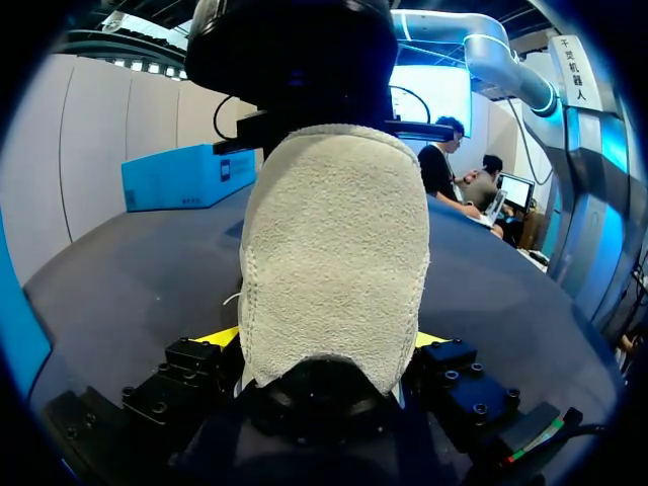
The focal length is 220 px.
Question: Let me know the depth of pixel (232,110). A rough figure will do. Write numbers in words.
Answer: two thousand one hundred sixty millimetres

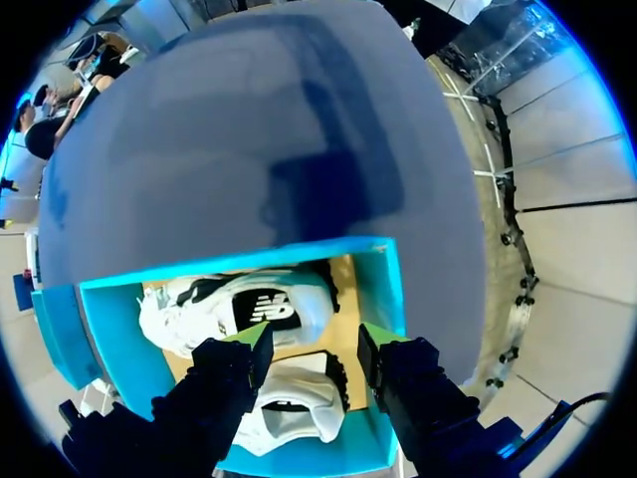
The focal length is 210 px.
Question: Let me know the depth of pixel (481,310). A rough figure will do. Write numbers in words.
Answer: two hundred seventy-seven millimetres

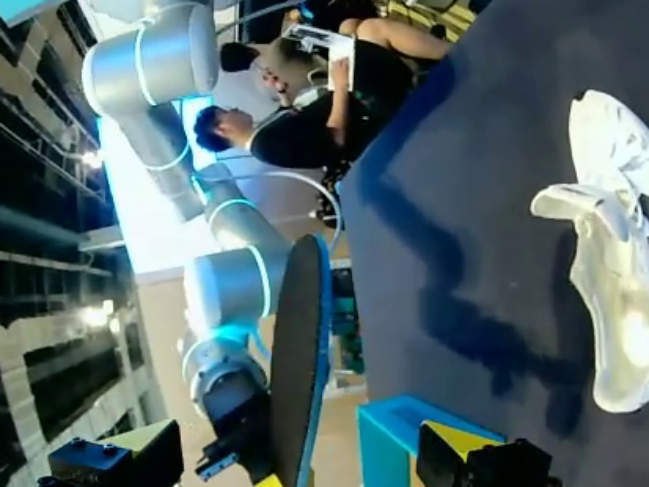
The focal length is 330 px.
Question: Let me know the depth of pixel (489,118). A rough figure will do. Write numbers in words.
Answer: four hundred twenty-nine millimetres

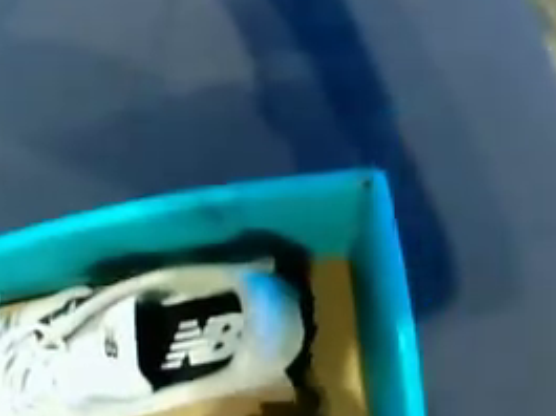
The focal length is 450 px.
Question: Let me know the depth of pixel (223,137). A rough figure will do. Write numbers in words.
Answer: three hundred sixty-nine millimetres

